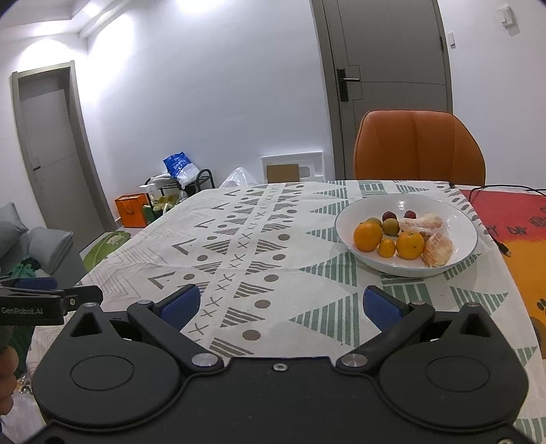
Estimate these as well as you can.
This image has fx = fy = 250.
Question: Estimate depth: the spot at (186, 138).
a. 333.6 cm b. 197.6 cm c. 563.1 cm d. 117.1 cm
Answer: b.

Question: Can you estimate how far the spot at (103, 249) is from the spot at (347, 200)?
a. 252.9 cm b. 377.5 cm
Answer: a.

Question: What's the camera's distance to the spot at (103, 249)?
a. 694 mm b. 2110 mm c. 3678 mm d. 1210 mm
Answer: b.

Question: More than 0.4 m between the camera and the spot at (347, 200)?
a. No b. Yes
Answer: b.

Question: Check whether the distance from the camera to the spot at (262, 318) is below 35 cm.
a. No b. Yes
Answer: b.

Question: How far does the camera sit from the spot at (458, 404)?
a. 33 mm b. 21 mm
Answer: a.

